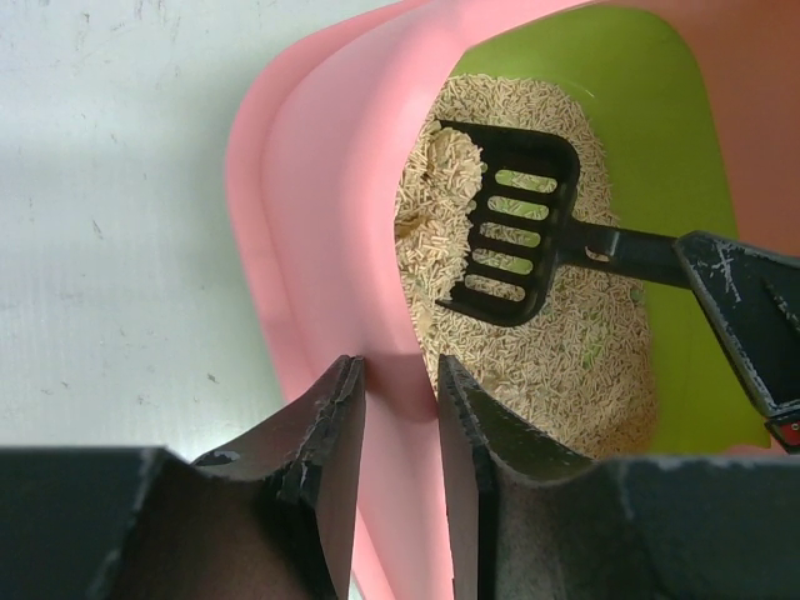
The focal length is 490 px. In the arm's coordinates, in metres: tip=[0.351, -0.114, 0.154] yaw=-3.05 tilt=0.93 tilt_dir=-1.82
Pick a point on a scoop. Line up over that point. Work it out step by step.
Scoop: pixel (506, 225)
Where the gripper would land: (400, 364)
Gap right in the image ~ 0.099 m
Gap up in the image ~ 0.059 m
Image right, in the arm's axes = (cos(yaw), sin(yaw)) = (cos(-3.05), sin(-3.05)) = (-0.996, -0.091)
Image up, in the arm's axes = (-sin(yaw), cos(yaw)) = (0.091, -0.996)
Move = gap right * image right + gap up * image up = 0.099 * (-0.996, -0.091) + 0.059 * (0.091, -0.996) = (-0.093, -0.068) m
Goal = tip + move = (0.351, -0.114) + (-0.093, -0.068) = (0.258, -0.182) m
Distance to move = sqrt((-0.093)**2 + (-0.068)**2) = 0.115 m
Lined up already (within 0.02 m)? 0.115 >= 0.02, so no
